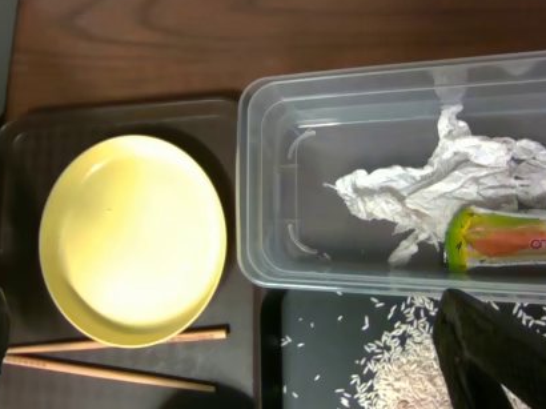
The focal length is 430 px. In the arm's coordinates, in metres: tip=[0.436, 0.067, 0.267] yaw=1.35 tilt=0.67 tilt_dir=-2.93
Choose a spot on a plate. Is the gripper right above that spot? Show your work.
Plate: at (132, 229)
Going straight down, the gripper lands at: (308, 273)
Offset right in the picture ≈ -0.172 m
Offset up in the picture ≈ 0.029 m
Picture right, in the arm's axes = (cos(yaw), sin(yaw)) = (cos(1.35), sin(1.35)) = (0.219, 0.976)
Picture up, in the arm's axes = (-sin(yaw), cos(yaw)) = (-0.976, 0.219)
Move = offset right × picture right + offset up × picture up = -0.172 × (0.219, 0.976) + 0.029 × (-0.976, 0.219) = (-0.066, -0.162) m
Goal = tip + move = (0.436, 0.067) + (-0.066, -0.162) = (0.370, -0.095) m
Distance to move = √((-0.066)² + (-0.162)²) = 0.175 m
Lined up (within 0.02 m)? 0.175 ≥ 0.02, so no
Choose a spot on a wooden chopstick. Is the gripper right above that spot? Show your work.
Wooden chopstick: at (69, 368)
Going straight down, the gripper lands at: (308, 273)
Offset right in the picture ≈ -0.233 m
Offset up in the picture ≈ -0.100 m
Picture right, in the arm's axes = (cos(yaw), sin(yaw)) = (cos(1.35), sin(1.35)) = (0.219, 0.976)
Picture up, in the arm's axes = (-sin(yaw), cos(yaw)) = (-0.976, 0.219)
Move = offset right × picture right + offset up × picture up = -0.233 × (0.219, 0.976) + (-0.100) × (-0.976, 0.219) = (0.047, -0.249) m
Goal = tip + move = (0.436, 0.067) + (0.047, -0.249) = (0.483, -0.182) m
Distance to move = √(0.047² + (-0.249)²) = 0.253 m
Lined up (within 0.02 m)? 0.253 ≥ 0.02, so no
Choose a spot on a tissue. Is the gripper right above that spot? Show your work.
Tissue: at (493, 173)
Going straight down, the gripper lands at: (308, 273)
Offset right in the picture ≈ 0.119 m
Offset up in the picture ≈ 0.066 m
Picture right, in the arm's axes = (cos(yaw), sin(yaw)) = (cos(1.35), sin(1.35)) = (0.219, 0.976)
Picture up, in the arm's axes = (-sin(yaw), cos(yaw)) = (-0.976, 0.219)
Move = offset right × picture right + offset up × picture up = 0.119 × (0.219, 0.976) + 0.066 × (-0.976, 0.219) = (-0.038, 0.131) m
Goal = tip + move = (0.436, 0.067) + (-0.038, 0.131) = (0.398, 0.198) m
Distance to move = √((-0.038)² + 0.131²) = 0.136 m
Lined up (within 0.02 m)? 0.136 ≥ 0.02, so no
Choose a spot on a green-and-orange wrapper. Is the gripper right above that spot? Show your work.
Green-and-orange wrapper: at (496, 237)
Going straight down, the gripper lands at: (308, 273)
Offset right in the picture ≈ 0.117 m
Offset up in the picture ≈ 0.022 m
Picture right, in the arm's axes = (cos(yaw), sin(yaw)) = (cos(1.35), sin(1.35)) = (0.219, 0.976)
Picture up, in the arm's axes = (-sin(yaw), cos(yaw)) = (-0.976, 0.219)
Move = offset right × picture right + offset up × picture up = 0.117 × (0.219, 0.976) + 0.022 × (-0.976, 0.219) = (0.004, 0.119) m
Goal = tip + move = (0.436, 0.067) + (0.004, 0.119) = (0.440, 0.186) m
Distance to move = √(0.004² + 0.119²) = 0.119 m
Lined up (within 0.02 m)? 0.119 ≥ 0.02, so no
